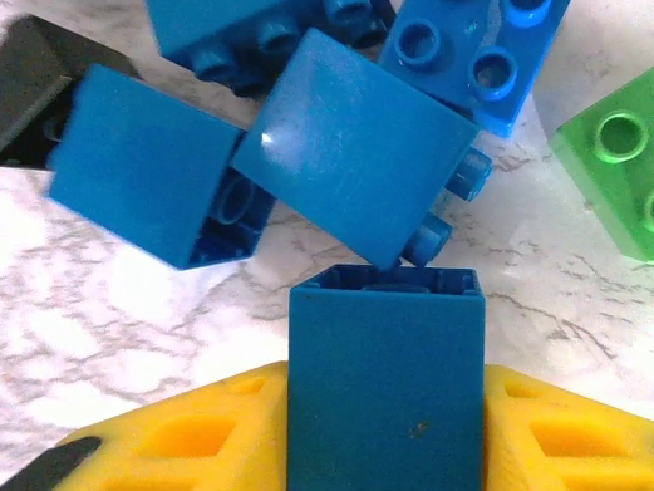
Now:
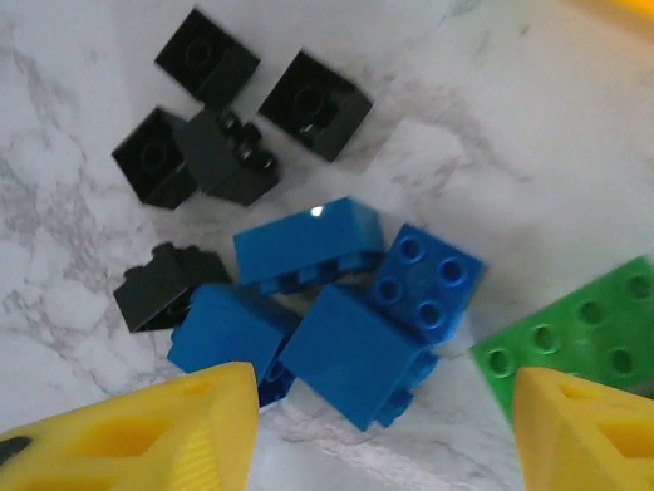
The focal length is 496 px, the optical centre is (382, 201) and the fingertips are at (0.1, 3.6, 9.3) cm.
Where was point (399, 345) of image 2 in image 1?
[447, 120]
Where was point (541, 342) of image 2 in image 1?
out of view
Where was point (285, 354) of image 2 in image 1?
[245, 156]
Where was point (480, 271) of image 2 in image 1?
[568, 3]
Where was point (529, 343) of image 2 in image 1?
out of view
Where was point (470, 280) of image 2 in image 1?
[554, 16]
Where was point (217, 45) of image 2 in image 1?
out of view
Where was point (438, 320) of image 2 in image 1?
[507, 83]
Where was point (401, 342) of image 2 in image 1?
[448, 115]
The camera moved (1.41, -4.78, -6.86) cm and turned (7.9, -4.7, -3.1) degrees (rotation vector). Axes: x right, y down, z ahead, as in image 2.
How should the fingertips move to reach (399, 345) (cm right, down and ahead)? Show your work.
In image 1: (447, 120)
Lens distortion: small
Corrected for the turn = (447, 120) rotated by (-7.9, 4.7, 3.1) degrees = (490, 193)
Shift in y = 193 - 345 = -152 px
Pixels from centre = 193 - 201 = -8 px
Depth = (focal length · move down - pixels from centre · move ahead) / shift = (496 · (-4.78) - (-8) · (-6.86)) / (-152) = (-2370.88 - 54.88) / (-152) = -2425.76 / (-152) = 16.0 cm
Right of the camera = (x - centre x) · depth / focal length = (399 - 382) · 16.0 / 496 = 0.5 cm
Down from the camera = (y - centre y) · depth / focal length = (345 - 201) · 16.0 / 496 = 4.6 cm
Offset = (right, down, depth) - fingertips = (0.5, 4.6, 16.0) - (0.1, 3.6, 9.3) = (0.4, 1.0, 6.7) cm
Would closing now pinch that exact spot? no
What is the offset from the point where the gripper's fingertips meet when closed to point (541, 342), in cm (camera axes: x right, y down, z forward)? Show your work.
In image 1: out of view, so can't triangulate
Estimated depth ≈ 15.4 cm
Right of the camera = (x - centre x) · depth / focal length = (541 - 382) · 15.4 / 496 = 4.9 cm
Down from the camera = (y - centre y) · depth / focal length = (342 - 201) · 15.4 / 496 = 4.4 cm
Offset = (right, down, depth) - fingertips = (4.9, 4.4, 15.4) - (0.1, 3.6, 9.3) = (4.8, 0.8, 6.1) cm
Would closing now pinch that exact spot? no
